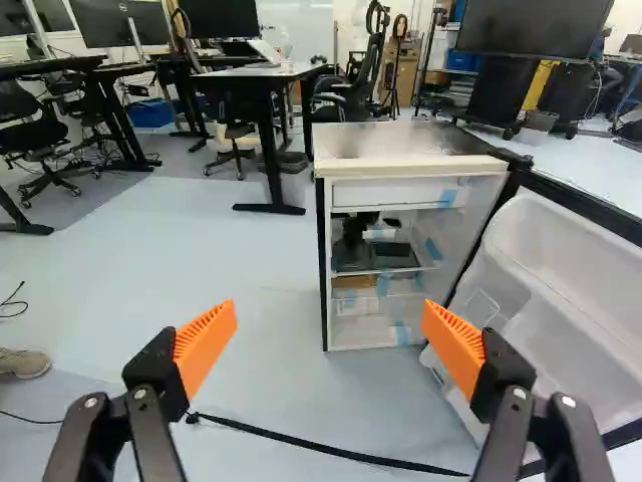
Tell me how far into the scene the fridge seen at (x=411, y=146) sits, measured from the camera.
A) 0.61 m
B) 0.27 m
C) 0.40 m
D) 0.18 m
-> A
please estimate depth for the surface at (x=491, y=273)
A) 2.10 m
B) 4.01 m
C) 1.10 m
D) 0.58 m
-> D
What distance separates the surface at (x=256, y=201) from the camera?
A) 4.12 m
B) 2.00 m
C) 8.49 m
-> B
